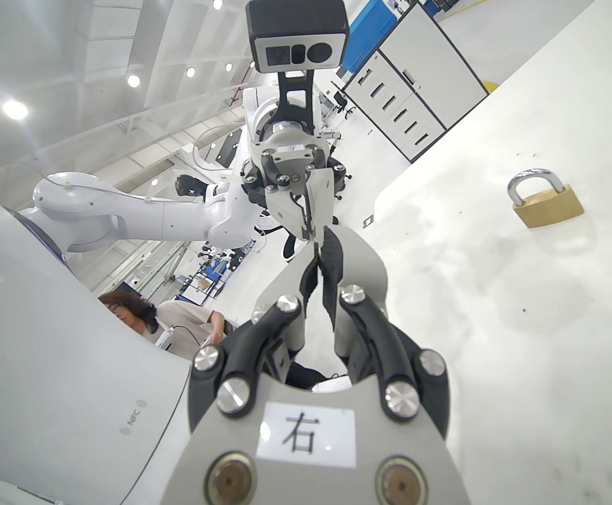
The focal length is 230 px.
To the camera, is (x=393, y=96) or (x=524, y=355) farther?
(x=393, y=96)

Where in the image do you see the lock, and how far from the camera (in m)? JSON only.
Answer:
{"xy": [546, 203], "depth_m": 0.188}

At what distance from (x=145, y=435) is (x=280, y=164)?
0.357m

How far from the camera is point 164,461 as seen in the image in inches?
9.51

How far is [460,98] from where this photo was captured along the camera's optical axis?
1.696 m

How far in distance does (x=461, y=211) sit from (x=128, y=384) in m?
0.495

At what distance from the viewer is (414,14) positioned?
1421 mm

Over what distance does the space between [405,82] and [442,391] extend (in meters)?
2.132

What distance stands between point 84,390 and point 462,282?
0.453m

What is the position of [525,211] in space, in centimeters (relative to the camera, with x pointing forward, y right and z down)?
(20.2, 19.6, -2.5)

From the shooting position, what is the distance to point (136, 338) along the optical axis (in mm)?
339

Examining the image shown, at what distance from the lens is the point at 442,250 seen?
29.3 cm

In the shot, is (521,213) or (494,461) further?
(521,213)

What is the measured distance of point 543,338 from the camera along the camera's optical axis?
0.516 ft

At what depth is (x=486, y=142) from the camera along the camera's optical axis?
33.6 cm

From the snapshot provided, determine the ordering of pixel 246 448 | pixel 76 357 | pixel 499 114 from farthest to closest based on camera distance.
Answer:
pixel 499 114 → pixel 76 357 → pixel 246 448

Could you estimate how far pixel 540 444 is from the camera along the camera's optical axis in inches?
4.82

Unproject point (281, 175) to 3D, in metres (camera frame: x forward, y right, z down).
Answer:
(0.179, -0.023, -0.050)
